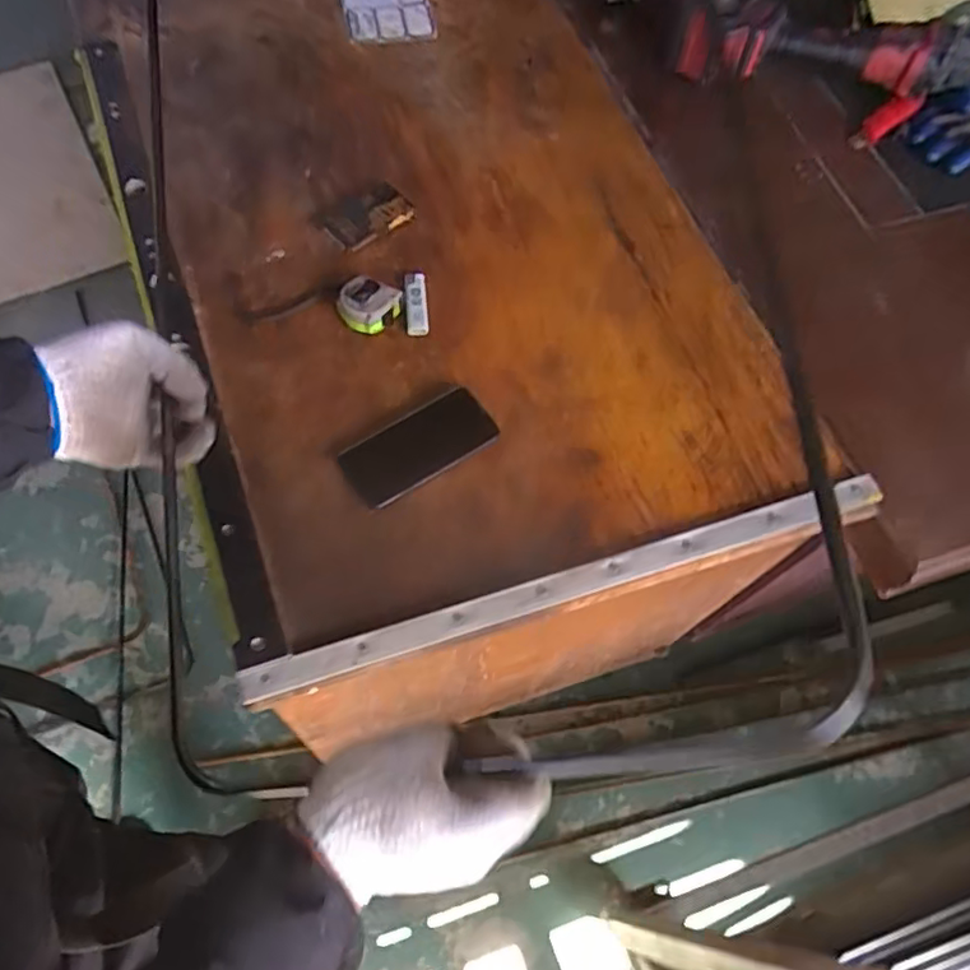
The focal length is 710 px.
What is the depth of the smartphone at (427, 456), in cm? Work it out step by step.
Opposite edges: (348, 486), (484, 408)
True size parallel to the image plane ≈ 15.9 cm
Size in the image = √((484 - 348)² + (486 - 408)²) = 157 px
Depth = focal length · true size / size in the image = 710 · 15.9 / 157 = 71.9 cm
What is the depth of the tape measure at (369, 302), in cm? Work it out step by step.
Opposite edges: (335, 303), (402, 303)
True size parallel to the image plane ≈ 7.2 cm
Size in the image = 402 - 335 = 67 px
Depth = focal length · true size / size in the image = 710 · 7.2 / 67 = 76.3 cm
